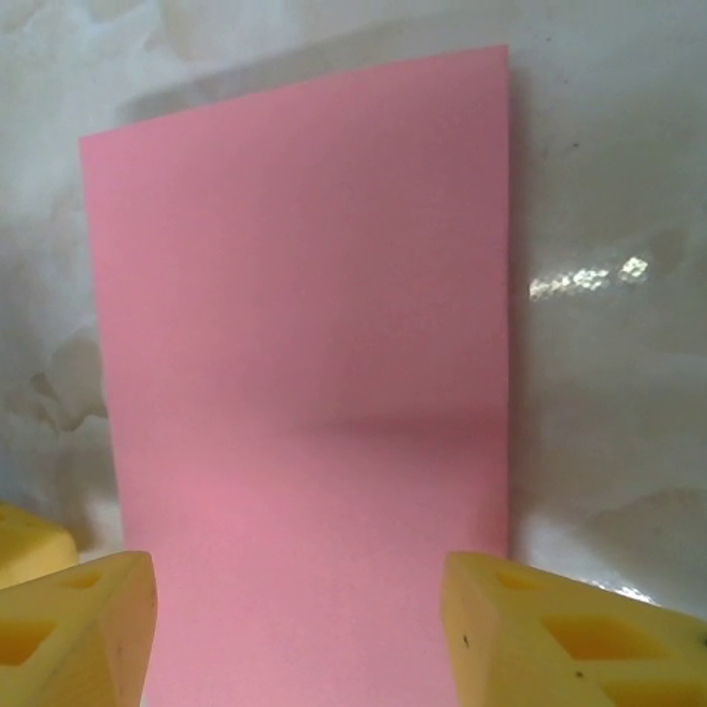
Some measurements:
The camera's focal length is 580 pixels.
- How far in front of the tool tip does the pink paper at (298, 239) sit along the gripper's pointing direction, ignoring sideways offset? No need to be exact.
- 4 centimeters
